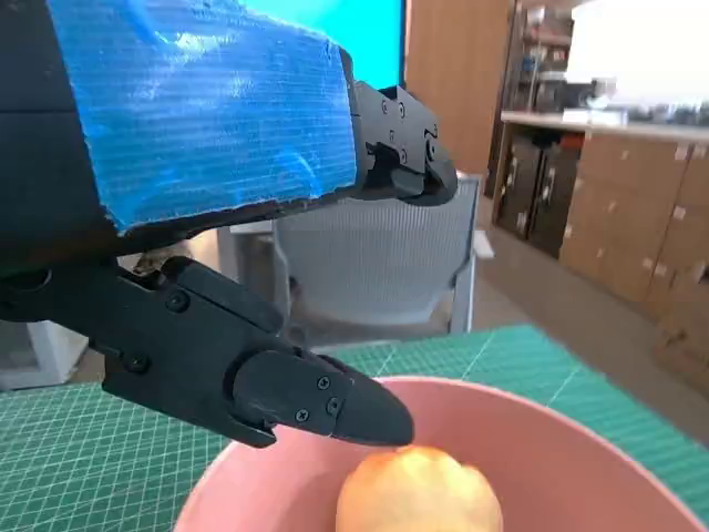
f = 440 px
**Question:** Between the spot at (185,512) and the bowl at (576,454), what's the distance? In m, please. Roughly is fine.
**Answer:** ~0.18 m

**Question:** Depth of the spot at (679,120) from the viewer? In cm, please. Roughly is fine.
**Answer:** ~214 cm

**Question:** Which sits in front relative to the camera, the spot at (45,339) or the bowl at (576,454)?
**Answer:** the bowl at (576,454)

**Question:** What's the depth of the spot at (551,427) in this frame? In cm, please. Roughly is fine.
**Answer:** ~22 cm

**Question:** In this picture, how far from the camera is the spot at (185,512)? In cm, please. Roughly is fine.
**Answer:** ~15 cm

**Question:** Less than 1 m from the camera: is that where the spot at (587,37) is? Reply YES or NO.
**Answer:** NO

